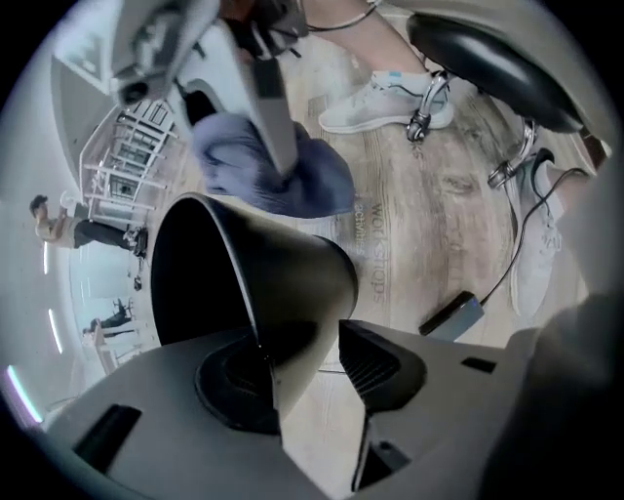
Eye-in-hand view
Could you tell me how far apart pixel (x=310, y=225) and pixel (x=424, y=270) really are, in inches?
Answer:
I get 10 inches.
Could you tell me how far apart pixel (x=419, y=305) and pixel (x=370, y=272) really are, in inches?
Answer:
I get 4 inches.
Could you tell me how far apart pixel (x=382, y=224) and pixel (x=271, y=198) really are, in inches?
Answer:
I get 9 inches.
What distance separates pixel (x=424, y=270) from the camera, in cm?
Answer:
The depth is 23 centimetres.
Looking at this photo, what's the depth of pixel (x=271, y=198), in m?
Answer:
Estimated at 0.09 metres.
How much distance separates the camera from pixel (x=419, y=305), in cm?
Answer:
It's 23 centimetres away.
